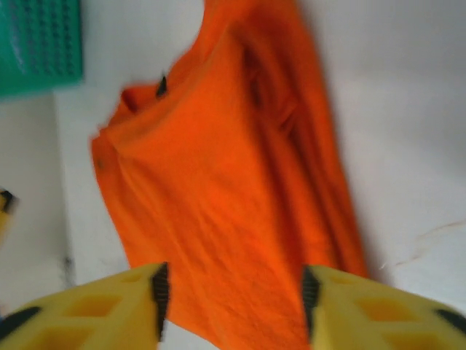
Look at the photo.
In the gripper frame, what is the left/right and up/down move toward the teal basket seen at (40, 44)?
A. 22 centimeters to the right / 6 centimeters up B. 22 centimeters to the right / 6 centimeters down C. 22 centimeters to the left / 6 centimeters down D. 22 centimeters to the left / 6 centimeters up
D
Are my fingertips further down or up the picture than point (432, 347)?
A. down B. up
B
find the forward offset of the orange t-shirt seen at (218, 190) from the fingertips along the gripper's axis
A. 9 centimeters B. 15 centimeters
A
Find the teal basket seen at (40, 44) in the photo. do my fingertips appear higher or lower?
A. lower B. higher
A
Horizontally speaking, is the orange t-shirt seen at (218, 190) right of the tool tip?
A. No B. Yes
A
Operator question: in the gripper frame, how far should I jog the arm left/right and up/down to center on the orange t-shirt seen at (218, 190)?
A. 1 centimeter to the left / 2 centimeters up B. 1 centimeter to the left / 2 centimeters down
B
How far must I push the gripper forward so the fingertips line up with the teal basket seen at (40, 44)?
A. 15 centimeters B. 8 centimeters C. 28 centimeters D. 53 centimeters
C
